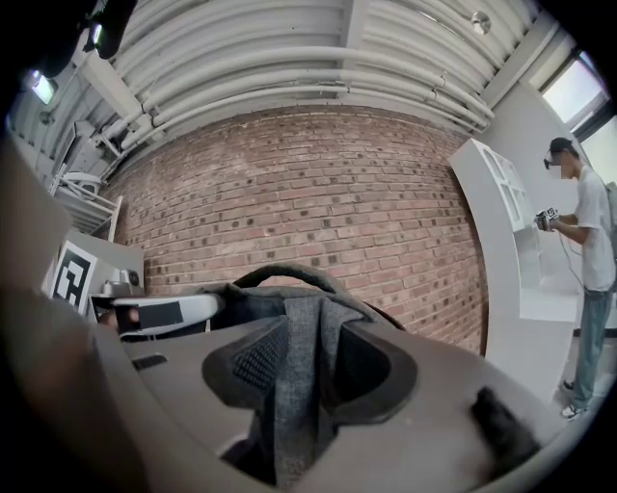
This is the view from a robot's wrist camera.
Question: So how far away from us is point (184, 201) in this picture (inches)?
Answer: 27.4 in

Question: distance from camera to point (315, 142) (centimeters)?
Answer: 79.2 cm

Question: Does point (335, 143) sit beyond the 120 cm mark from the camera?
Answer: nope

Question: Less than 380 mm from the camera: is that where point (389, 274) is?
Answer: nope

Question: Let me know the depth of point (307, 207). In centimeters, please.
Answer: 70.1 cm

